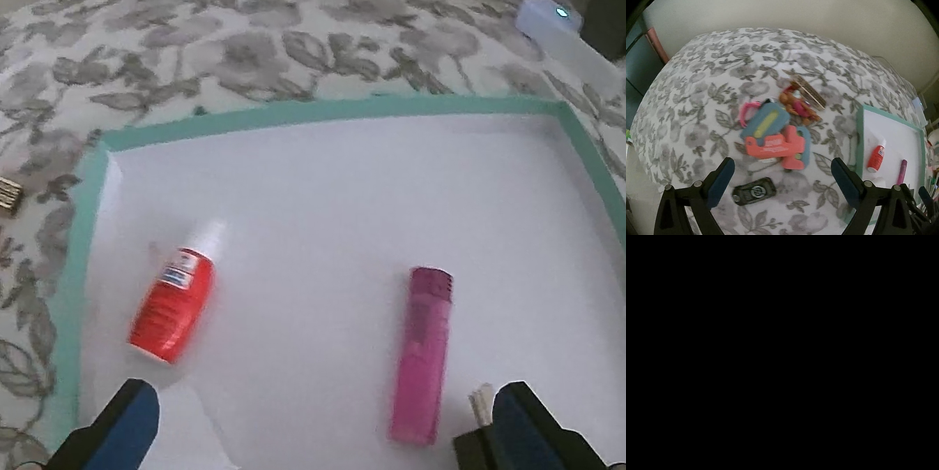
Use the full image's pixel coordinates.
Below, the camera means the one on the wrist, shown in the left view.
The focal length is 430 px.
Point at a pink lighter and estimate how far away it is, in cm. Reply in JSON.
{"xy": [423, 355], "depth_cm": 17.9}
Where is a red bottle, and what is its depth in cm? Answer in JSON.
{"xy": [174, 307], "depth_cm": 17.9}
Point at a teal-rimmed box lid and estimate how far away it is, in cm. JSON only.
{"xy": [622, 217], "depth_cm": 19.9}
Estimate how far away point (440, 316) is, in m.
0.186
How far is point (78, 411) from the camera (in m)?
0.160
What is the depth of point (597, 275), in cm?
20.6
